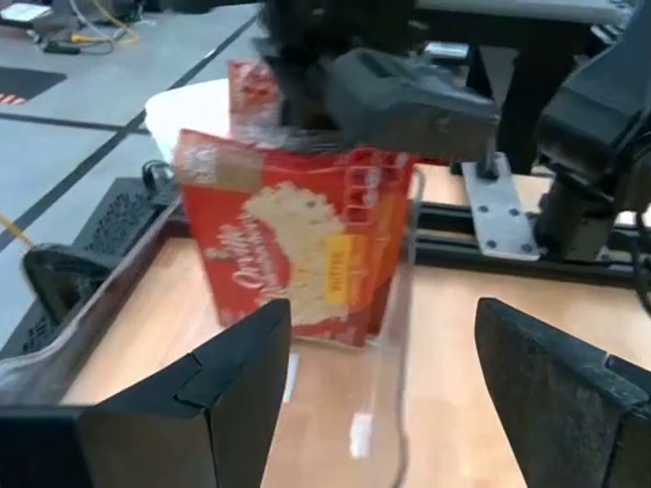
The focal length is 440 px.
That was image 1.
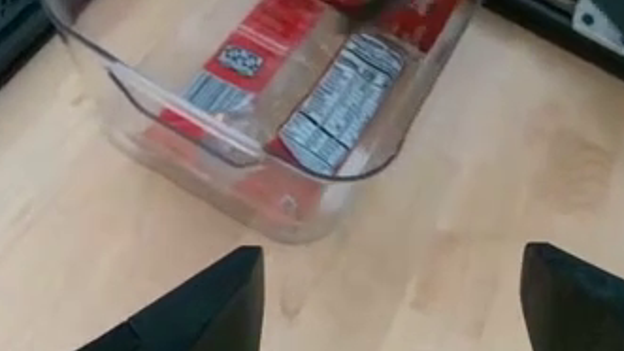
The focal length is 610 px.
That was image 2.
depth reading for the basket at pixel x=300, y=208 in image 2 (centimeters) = 33
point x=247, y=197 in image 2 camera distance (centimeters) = 32
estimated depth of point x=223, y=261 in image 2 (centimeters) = 10
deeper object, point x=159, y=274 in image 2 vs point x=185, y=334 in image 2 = point x=159, y=274 in image 2
